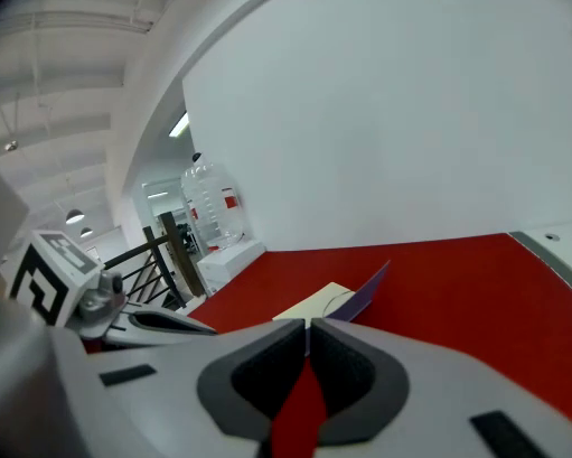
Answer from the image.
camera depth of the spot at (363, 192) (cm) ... 61.6
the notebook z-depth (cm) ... 42.6
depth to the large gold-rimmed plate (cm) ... can't see any large gold-rimmed plate
